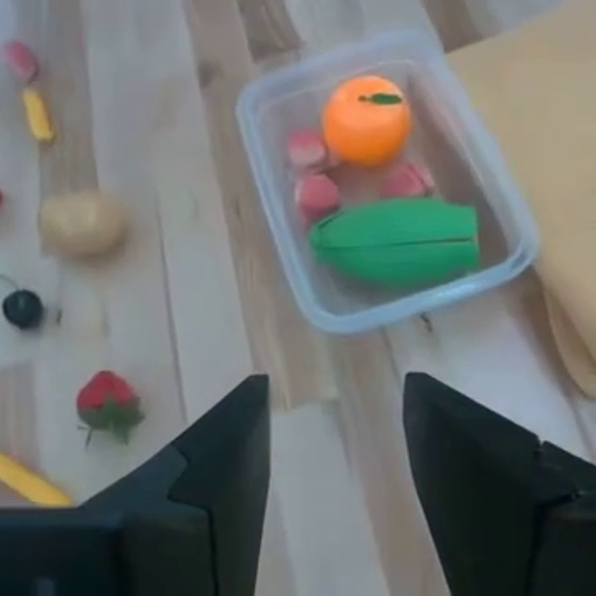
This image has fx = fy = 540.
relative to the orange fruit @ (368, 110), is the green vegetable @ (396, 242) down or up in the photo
down
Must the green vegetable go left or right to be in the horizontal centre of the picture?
left
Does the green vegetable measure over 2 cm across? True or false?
true
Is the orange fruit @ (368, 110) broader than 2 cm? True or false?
true
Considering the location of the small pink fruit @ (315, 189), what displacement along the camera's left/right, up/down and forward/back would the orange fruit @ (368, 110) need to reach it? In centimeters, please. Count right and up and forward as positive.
-3.0, -4.3, +1.5
